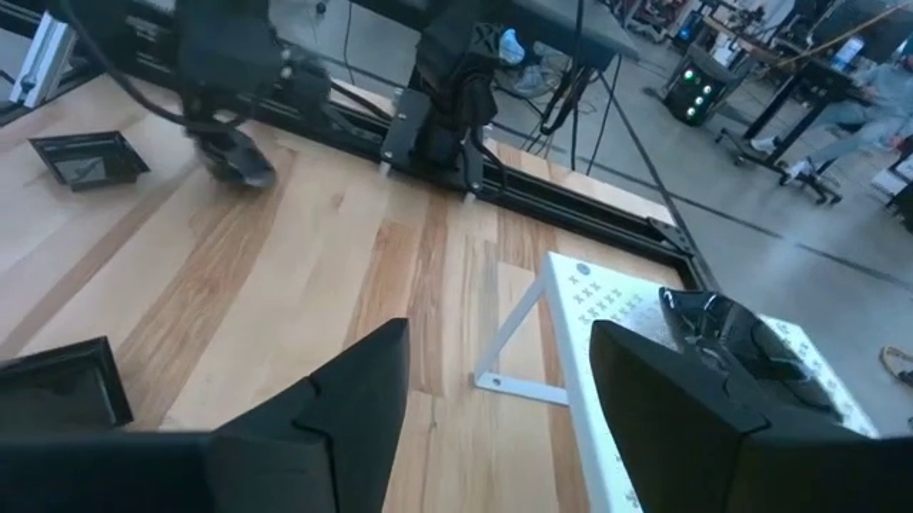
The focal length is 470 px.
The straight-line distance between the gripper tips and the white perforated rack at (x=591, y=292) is 7 inches.
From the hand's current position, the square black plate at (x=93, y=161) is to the left.
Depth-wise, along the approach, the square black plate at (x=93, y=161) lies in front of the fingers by 11 inches.
